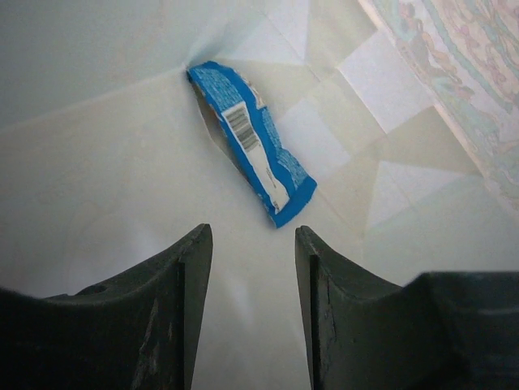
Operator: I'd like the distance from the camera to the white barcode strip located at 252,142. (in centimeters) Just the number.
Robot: 22.6
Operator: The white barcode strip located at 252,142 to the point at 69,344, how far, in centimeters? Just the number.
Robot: 19.2
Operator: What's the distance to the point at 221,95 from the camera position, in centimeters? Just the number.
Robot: 21.7
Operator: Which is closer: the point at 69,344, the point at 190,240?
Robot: point at 69,344
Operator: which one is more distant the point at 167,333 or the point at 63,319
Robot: point at 167,333
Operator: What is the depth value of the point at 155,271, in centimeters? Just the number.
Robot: 8.7
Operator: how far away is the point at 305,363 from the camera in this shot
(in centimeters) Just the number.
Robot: 21.4
